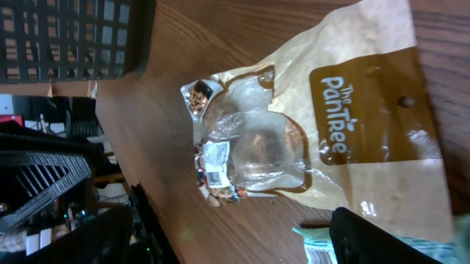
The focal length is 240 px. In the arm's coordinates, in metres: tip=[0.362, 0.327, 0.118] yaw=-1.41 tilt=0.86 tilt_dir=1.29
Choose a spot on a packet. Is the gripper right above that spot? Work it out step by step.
Packet: pixel (316, 135)
Going straight down, the gripper lands at: (344, 170)
Offset right in the picture ~ -0.021 m
Offset up in the picture ~ 0.024 m
Picture right, in the arm's axes = (cos(yaw), sin(yaw)) = (cos(-1.41), sin(-1.41)) = (0.160, -0.987)
Picture up, in the arm's axes = (-sin(yaw), cos(yaw)) = (0.987, 0.160)
Move = offset right * picture right + offset up * picture up = -0.021 * (0.160, -0.987) + 0.024 * (0.987, 0.160) = (0.020, 0.025) m
Goal = tip + move = (0.362, 0.327) + (0.020, 0.025) = (0.382, 0.352) m
Length of the move = sqrt(0.020**2 + 0.025**2) = 0.032 m
Lined up (within 0.02 m)? 0.032 >= 0.02, so no
